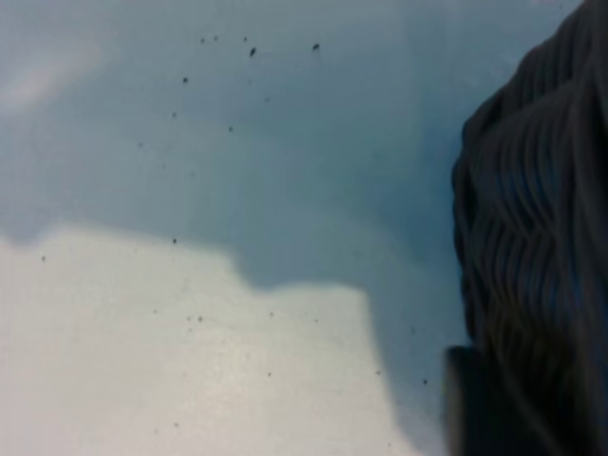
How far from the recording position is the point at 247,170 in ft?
0.55

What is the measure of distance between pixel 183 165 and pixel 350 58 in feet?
0.22

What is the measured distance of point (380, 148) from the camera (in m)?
0.18

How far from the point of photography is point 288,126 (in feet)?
0.55

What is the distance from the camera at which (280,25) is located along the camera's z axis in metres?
0.16

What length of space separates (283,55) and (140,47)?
1.78 inches

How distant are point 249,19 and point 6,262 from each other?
10.8 cm

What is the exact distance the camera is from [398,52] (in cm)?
17.4

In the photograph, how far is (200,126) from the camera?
161 millimetres

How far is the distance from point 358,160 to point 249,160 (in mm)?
39

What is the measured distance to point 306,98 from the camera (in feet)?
0.55

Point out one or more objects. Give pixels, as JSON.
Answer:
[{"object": "woven basket wall", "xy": [532, 237]}]

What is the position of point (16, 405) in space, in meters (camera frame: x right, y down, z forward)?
(-0.095, 0.061, 0.160)

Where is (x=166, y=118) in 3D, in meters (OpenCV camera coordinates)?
(-0.046, -0.031, 0.158)

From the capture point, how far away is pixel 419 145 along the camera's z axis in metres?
0.18
